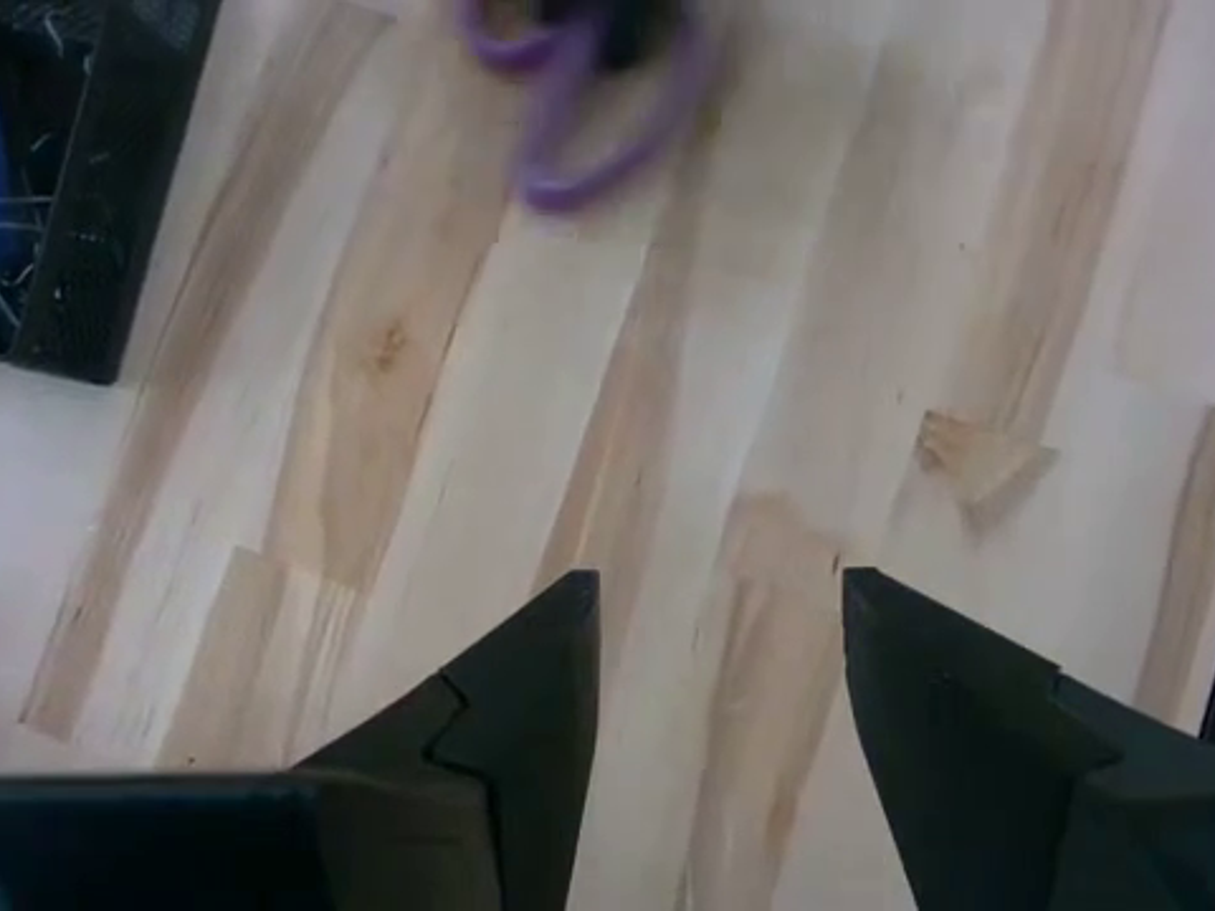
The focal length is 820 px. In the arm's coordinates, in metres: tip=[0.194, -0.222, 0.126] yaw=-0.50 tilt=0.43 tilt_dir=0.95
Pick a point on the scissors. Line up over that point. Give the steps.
Scissors: pixel (585, 39)
Where the gripper would land: (663, 564)
Error right in the picture ≈ -0.023 m
Error up in the picture ≈ 0.157 m
Picture right, in the arm's axes = (cos(yaw), sin(yaw)) = (cos(-0.50), sin(-0.50)) = (0.878, -0.479)
Picture up, in the arm's axes = (-sin(yaw), cos(yaw)) = (0.479, 0.878)
Move = error right · picture right + error up · picture up = -0.023 · (0.878, -0.479) + 0.157 · (0.479, 0.878) = (0.055, 0.149) m
Target = tip + move = (0.194, -0.222) + (0.055, 0.149) = (0.249, -0.073) m
Distance to move = √(0.055² + 0.149²) = 0.159 m
Already lined up (within 0.02 m)? 0.159 ≥ 0.02, so no
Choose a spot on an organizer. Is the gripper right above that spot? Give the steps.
Organizer: pixel (13, 292)
Where the gripper would land: (663, 564)
Error right in the picture ≈ -0.181 m
Error up in the picture ≈ 0.077 m
Picture right, in the arm's axes = (cos(yaw), sin(yaw)) = (cos(-0.50), sin(-0.50)) = (0.878, -0.479)
Picture up, in the arm's axes = (-sin(yaw), cos(yaw)) = (0.479, 0.878)
Move = error right · picture right + error up · picture up = -0.181 · (0.878, -0.479) + 0.077 · (0.479, 0.878) = (-0.122, 0.154) m
Target = tip + move = (0.194, -0.222) + (-0.122, 0.154) = (0.072, -0.068) m
Distance to move = √((-0.122)² + 0.154²) = 0.196 m
Lined up (within 0.02 m)? 0.196 ≥ 0.02, so no
